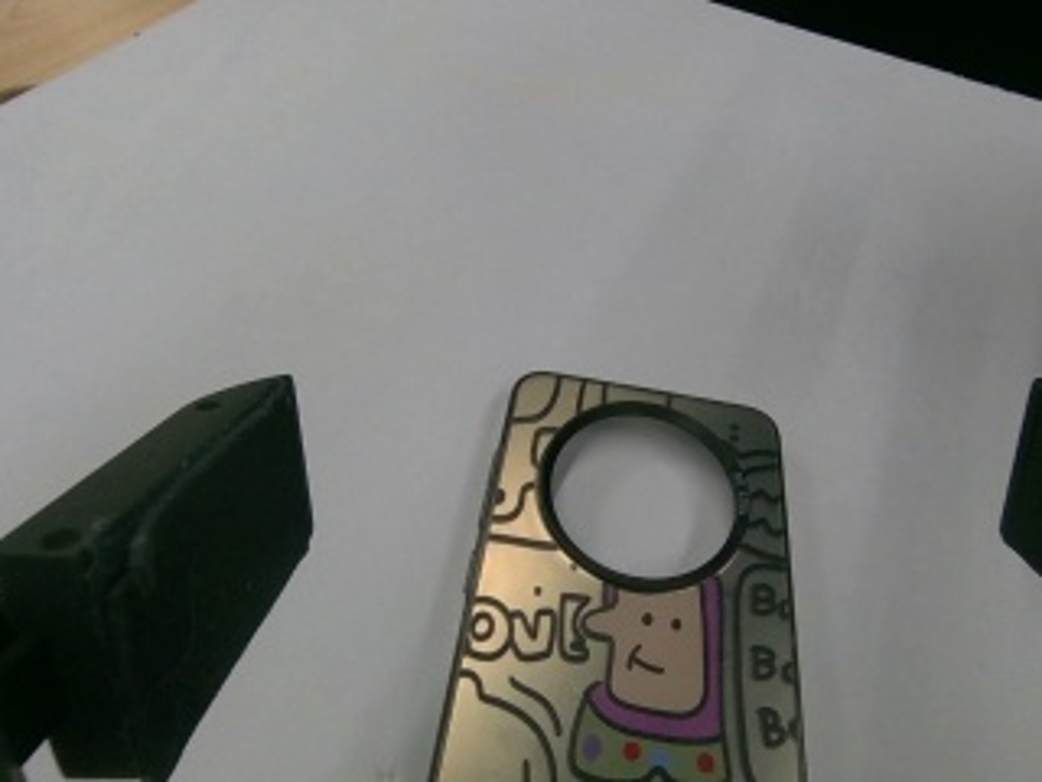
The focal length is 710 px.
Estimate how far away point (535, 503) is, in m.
0.182
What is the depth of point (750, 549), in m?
0.182
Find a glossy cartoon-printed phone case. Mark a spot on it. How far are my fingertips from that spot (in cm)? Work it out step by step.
Where the fingertips would meet: at (642, 403), depth ~ 11.2 cm
Glossy cartoon-printed phone case: at (623, 676), depth ~ 15.8 cm
Ahead = object depth - fingertip depth = 15.8 - 11.2 = 4.6 cm
Right of the fingertips ~ 0.0 cm
Down from the fingertips ~ 6.2 cm
Straight-line distance = sqrt(ahead**2 + right**2 + down**2) = sqrt(4.6**2 + 0.0**2 + 6.2**2) = 7.7 cm
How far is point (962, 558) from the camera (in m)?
0.201
